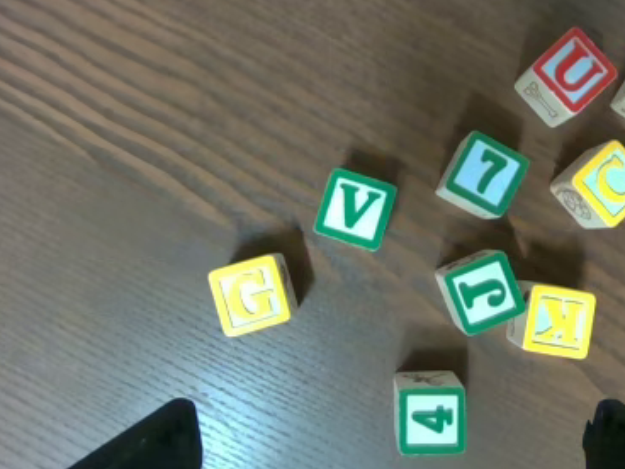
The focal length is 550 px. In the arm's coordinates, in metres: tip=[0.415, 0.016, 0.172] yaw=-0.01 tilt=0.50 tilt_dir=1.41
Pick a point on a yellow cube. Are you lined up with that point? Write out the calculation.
Yellow cube: pixel (252, 284)
Going straight down, the gripper lands at: (358, 317)
Offset right in the picture ≈ -0.047 m
Offset up in the picture ≈ 0.018 m
Picture right, in the arm's axes = (cos(yaw), sin(yaw)) = (cos(-0.01), sin(-0.01)) = (1.000, -0.010)
Picture up, in the arm's axes = (-sin(yaw), cos(yaw)) = (0.010, 1.000)
Move = offset right × picture right + offset up × picture up = -0.047 × (1.000, -0.010) + 0.018 × (0.010, 1.000) = (-0.047, 0.018) m
Goal = tip + move = (0.415, 0.016) + (-0.047, 0.018) = (0.368, 0.034) m
Length of the move = √((-0.047)² + 0.018²) = 0.050 m
Lined up (within 0.02 m)? 0.050 ≥ 0.02, so no
